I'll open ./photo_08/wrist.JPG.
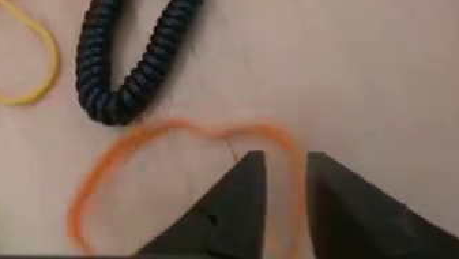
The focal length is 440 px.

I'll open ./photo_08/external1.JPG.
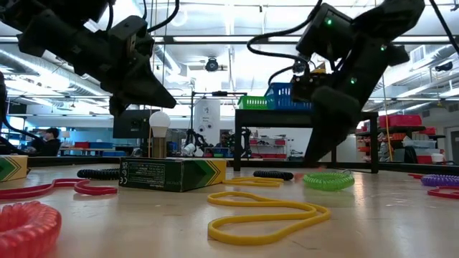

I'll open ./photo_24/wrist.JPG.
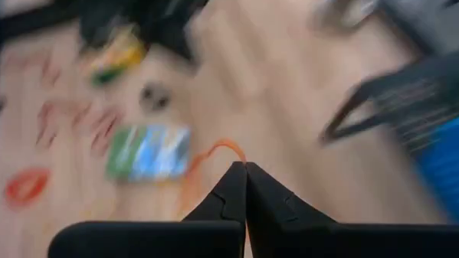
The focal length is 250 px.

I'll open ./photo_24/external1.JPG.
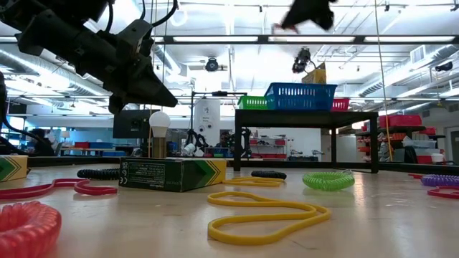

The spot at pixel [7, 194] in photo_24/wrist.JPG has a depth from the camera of 14in.
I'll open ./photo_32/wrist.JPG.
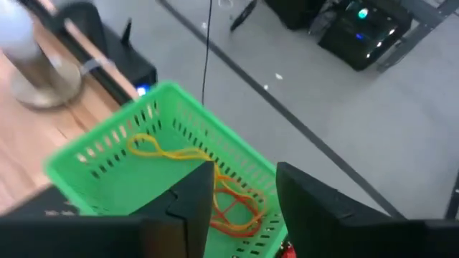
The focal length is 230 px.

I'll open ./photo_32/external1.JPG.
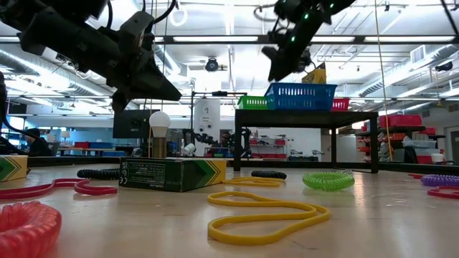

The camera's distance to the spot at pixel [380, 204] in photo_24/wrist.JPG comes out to 13in.
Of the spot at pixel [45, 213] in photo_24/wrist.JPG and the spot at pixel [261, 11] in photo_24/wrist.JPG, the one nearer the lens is the spot at pixel [45, 213] in photo_24/wrist.JPG.
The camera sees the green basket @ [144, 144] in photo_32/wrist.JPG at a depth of 9in.
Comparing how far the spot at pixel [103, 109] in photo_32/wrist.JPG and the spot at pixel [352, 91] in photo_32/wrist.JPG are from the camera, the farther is the spot at pixel [352, 91] in photo_32/wrist.JPG.
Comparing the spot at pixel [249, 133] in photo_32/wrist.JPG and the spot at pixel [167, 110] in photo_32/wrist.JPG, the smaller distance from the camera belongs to the spot at pixel [167, 110] in photo_32/wrist.JPG.
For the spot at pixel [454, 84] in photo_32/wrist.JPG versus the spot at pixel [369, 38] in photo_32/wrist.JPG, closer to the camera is the spot at pixel [369, 38] in photo_32/wrist.JPG.
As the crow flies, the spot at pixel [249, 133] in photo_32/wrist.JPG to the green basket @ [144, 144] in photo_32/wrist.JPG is 49in.
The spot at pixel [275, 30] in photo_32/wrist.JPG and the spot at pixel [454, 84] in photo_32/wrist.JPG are 75in apart.
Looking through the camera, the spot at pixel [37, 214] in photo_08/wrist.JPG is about 5in away.
